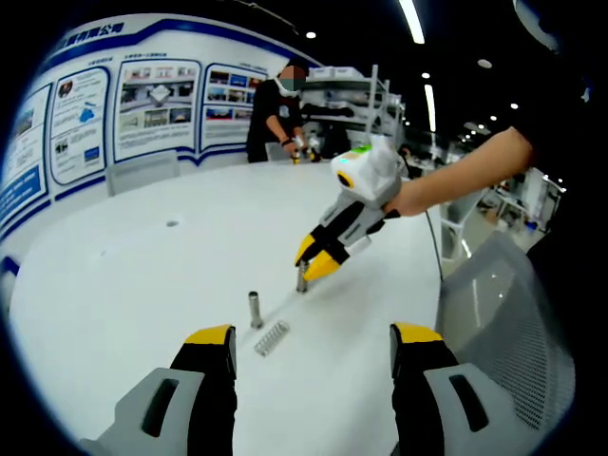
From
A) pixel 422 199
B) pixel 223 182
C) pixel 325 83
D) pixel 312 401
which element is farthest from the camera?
pixel 325 83

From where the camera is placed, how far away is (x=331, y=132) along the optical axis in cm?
219.6

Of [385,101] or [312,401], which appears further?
[385,101]

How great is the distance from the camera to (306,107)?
234.6 cm

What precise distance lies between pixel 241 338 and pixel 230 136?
256.2 cm

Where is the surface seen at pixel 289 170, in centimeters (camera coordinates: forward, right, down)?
(116.6, -12.0, -37.3)

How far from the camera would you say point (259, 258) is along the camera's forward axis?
0.366m

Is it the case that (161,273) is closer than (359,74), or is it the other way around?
(161,273)

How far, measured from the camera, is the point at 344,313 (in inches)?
10.64

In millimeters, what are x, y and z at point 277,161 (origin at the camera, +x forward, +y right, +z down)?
(1515, -249, -568)

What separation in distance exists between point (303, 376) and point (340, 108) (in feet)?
8.563

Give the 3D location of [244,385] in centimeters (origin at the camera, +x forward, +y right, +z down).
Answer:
(16.0, -6.8, 16.2)

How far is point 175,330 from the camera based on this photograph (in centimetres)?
19.9

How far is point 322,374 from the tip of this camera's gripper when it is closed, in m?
0.122

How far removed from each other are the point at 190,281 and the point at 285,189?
570 millimetres

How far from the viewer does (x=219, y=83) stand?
5.585 feet

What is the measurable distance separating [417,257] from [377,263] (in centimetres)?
11.9

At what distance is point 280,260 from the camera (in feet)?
1.208

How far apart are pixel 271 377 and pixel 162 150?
89.26 inches

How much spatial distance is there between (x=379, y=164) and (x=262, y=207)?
444mm

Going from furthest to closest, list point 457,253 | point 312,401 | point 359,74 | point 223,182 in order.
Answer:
point 359,74
point 457,253
point 223,182
point 312,401

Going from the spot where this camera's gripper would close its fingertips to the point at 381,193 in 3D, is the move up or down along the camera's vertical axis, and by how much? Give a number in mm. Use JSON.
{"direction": "up", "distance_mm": 105}

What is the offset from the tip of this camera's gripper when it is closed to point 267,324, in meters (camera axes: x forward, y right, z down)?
(0.125, -0.058, 0.061)

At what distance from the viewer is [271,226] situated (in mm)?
488

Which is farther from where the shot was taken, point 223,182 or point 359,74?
point 359,74

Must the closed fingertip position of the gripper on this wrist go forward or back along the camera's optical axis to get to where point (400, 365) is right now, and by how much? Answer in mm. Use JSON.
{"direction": "back", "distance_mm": 49}

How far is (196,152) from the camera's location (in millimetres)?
1922
